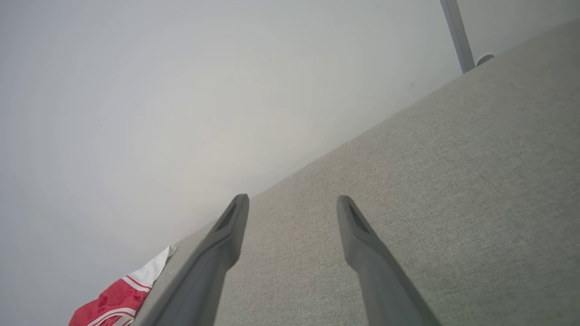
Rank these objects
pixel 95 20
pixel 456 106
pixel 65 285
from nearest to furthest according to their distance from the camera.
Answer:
pixel 456 106
pixel 95 20
pixel 65 285

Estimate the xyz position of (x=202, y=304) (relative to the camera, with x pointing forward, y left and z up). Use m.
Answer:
(0.066, 0.026, -0.042)

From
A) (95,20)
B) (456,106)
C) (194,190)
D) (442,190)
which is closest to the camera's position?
(442,190)

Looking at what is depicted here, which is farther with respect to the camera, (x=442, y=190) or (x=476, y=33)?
(x=476, y=33)

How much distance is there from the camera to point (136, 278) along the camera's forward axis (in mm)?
472

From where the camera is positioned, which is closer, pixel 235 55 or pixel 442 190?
pixel 442 190

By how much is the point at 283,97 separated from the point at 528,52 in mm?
383

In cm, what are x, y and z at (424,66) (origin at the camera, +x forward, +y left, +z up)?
(45.0, -27.5, 19.6)

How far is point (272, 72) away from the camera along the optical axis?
1.512ft

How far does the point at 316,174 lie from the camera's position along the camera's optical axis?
35.5 cm

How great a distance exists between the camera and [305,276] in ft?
0.74

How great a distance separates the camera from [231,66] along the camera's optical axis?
1.494ft

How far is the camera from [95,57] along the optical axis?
17.38 inches

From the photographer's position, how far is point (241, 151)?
546mm

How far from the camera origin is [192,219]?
64.5 centimetres

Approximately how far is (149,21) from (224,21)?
0.470 ft

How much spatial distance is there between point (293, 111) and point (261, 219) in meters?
0.25

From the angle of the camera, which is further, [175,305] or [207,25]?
[207,25]

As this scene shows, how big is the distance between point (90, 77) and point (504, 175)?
2.258ft

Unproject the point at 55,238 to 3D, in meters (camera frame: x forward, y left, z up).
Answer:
(0.689, 0.757, -0.246)

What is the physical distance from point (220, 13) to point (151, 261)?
1.787ft

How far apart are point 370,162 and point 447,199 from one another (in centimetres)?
11.0

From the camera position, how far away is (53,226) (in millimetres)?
664
